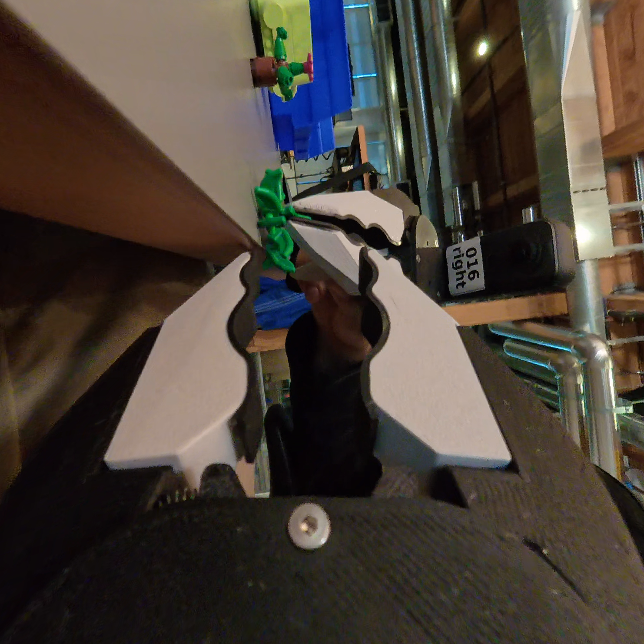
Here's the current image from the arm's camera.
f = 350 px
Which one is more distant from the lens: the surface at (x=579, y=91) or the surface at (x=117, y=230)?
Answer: surface at (x=579, y=91)
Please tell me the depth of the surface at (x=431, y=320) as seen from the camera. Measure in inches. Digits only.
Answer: 3.8
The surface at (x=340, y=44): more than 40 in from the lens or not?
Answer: nope
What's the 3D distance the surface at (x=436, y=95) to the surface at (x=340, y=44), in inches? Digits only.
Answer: 212.1
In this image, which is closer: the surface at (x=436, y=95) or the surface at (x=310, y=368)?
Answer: surface at (x=310, y=368)
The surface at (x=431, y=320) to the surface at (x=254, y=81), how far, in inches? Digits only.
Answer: 7.5
